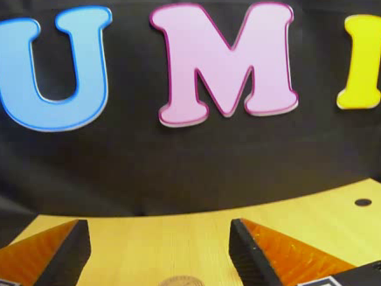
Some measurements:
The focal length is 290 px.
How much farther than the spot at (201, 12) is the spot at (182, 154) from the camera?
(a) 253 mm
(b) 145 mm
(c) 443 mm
b
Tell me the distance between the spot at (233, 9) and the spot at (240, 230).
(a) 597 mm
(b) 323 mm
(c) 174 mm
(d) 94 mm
a
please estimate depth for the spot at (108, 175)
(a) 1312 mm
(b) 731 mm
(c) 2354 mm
b
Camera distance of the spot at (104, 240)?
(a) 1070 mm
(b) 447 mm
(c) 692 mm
c
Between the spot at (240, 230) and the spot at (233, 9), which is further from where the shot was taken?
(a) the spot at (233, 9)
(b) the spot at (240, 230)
a
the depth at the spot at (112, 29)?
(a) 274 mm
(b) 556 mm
b
